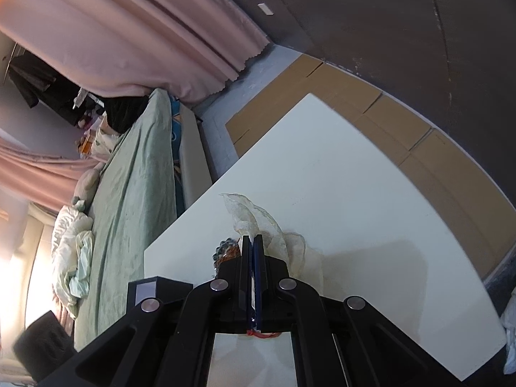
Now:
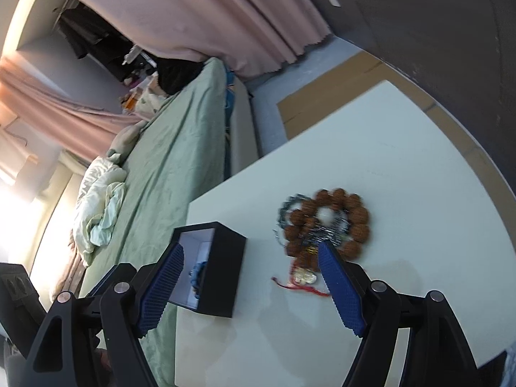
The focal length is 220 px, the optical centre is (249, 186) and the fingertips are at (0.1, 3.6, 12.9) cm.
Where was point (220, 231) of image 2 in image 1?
[161, 284]
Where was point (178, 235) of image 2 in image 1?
[134, 287]
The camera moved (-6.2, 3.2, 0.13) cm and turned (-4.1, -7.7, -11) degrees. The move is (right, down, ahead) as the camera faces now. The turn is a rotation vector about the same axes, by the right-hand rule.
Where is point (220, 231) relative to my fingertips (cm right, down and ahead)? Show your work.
Match in image 1: (161, 284)
Lens distortion: too large to triangulate
Depth by eye ≈ 27.1 cm
Right of the camera ≈ -3.7 cm
Down from the camera ≈ 5.7 cm
Offset = (right, down, depth) - fingertips = (-3.7, 5.7, 27.1) - (0.1, 3.6, 12.9) = (-3.8, 2.1, 14.2) cm
Would the fingertips close on that exact spot? no
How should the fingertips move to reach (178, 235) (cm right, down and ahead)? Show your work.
Match in image 1: (134, 287)
Lens distortion: too large to triangulate
Depth by eye ≈ 32.8 cm
Right of the camera ≈ -11.3 cm
Down from the camera ≈ 7.6 cm
Offset = (right, down, depth) - fingertips = (-11.3, 7.6, 32.8) - (0.1, 3.6, 12.9) = (-11.4, 4.0, 19.9) cm
Would the fingertips close on that exact spot? no
